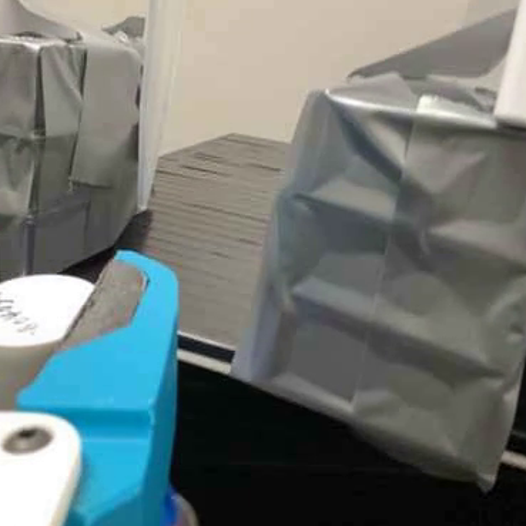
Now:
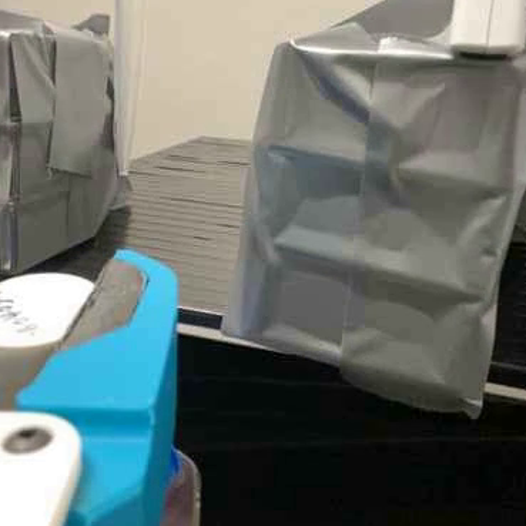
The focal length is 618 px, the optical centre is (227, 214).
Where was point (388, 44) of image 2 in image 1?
[428, 104]
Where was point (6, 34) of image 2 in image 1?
[36, 47]
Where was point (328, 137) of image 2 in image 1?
[356, 192]
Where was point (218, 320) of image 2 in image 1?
[229, 354]
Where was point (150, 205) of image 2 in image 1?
[172, 212]
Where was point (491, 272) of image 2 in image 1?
[517, 351]
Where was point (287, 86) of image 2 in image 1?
[317, 136]
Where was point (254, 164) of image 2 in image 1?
[277, 210]
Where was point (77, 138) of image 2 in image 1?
[101, 151]
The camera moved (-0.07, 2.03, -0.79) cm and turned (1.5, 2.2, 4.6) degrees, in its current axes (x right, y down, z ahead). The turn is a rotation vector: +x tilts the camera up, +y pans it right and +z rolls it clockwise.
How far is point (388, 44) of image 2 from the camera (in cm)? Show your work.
Same point in image 1: (428, 104)
Lens distortion: small
Corrected for the turn = (428, 104) rotated by (-1.5, -2.2, -4.6) degrees = (393, 107)
Parallax in y = 107 - 44 = 63 px
Pixels from centre = 107 - 214 = -107 px
Depth = (focal length * move down - pixels from centre * move ahead) / parallax = (618 * 2.03 - (-107) * (-0.79)) / 63 = (1254.54 - 84.53) / 63 = 1170.01 / 63 = 18.6 cm
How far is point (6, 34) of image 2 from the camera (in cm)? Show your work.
Same point in image 1: (36, 47)
Lens distortion: small
Corrected for the turn = (36, 47) rotated by (-1.5, -2.2, -4.6) degrees = (-1, 79)
Parallax in y = 79 - 34 = 45 px
Pixels from centre = 79 - 214 = -135 px
Depth = (focal length * move down - pixels from centre * move ahead) / parallax = (618 * 2.03 - (-135) * (-0.79)) / 45 = (1254.54 - 106.65) / 45 = 1147.89 / 45 = 25.5 cm
